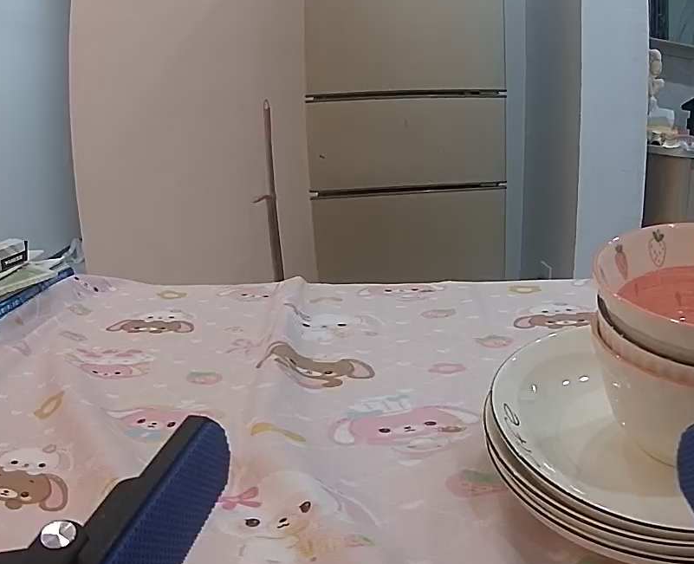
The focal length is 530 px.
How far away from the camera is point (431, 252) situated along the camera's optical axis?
1401 millimetres

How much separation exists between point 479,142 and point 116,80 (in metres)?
1.290

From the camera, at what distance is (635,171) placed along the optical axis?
55.78 inches

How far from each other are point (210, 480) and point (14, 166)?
3551mm

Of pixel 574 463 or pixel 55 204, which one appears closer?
pixel 574 463

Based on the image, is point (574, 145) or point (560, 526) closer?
point (560, 526)

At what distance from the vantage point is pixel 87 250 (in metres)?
1.872

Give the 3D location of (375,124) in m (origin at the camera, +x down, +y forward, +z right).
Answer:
(-0.395, 1.297, 0.064)

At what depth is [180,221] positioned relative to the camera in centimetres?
183.0

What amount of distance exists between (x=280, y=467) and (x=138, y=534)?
20.4 centimetres

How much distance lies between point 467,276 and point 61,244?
3.246 m

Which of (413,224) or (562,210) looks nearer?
(413,224)

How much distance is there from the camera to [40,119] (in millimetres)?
3051

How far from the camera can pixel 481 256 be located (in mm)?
1406

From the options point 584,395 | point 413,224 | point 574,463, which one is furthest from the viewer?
point 413,224

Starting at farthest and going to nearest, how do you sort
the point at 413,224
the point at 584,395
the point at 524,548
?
the point at 413,224 → the point at 584,395 → the point at 524,548

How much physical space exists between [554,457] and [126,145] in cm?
184.7

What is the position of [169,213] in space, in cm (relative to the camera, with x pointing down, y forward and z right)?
(-23.6, 182.3, -64.2)

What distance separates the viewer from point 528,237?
186.4cm

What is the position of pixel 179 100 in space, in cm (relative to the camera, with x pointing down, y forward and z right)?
(-60.9, 170.7, -59.7)

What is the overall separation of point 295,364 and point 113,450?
161 millimetres

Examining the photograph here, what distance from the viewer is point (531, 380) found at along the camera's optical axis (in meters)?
0.288

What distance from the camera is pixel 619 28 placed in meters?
1.280
